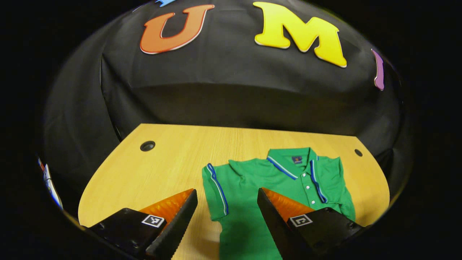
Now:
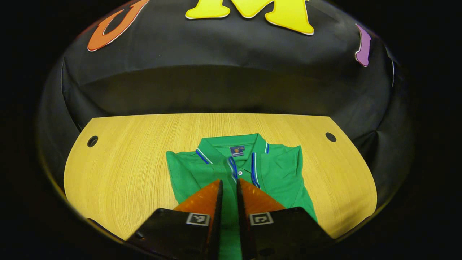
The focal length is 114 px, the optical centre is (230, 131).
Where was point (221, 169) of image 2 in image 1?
[290, 172]
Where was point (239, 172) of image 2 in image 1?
[303, 174]
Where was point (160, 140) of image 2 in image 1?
[230, 149]
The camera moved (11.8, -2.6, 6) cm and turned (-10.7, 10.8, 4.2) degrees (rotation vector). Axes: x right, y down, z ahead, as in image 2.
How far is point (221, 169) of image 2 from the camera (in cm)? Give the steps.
Same point in image 1: (290, 172)
Lens distortion: too large to triangulate
Depth by eye ≈ 21.0 cm
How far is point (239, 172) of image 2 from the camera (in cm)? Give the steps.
Same point in image 1: (303, 174)
Lens distortion: too large to triangulate
Depth by eye ≈ 20.8 cm
